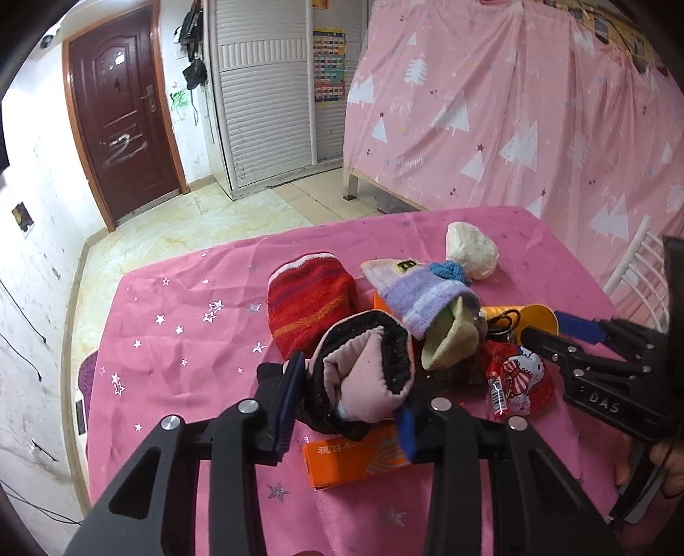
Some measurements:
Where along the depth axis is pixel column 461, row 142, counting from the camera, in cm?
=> 99.3 cm
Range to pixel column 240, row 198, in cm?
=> 185.8 cm
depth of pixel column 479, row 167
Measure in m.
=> 0.985 m
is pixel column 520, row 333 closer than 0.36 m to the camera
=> yes
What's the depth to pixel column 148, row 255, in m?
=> 1.421 m
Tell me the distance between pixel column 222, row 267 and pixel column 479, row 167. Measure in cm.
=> 118.2 cm
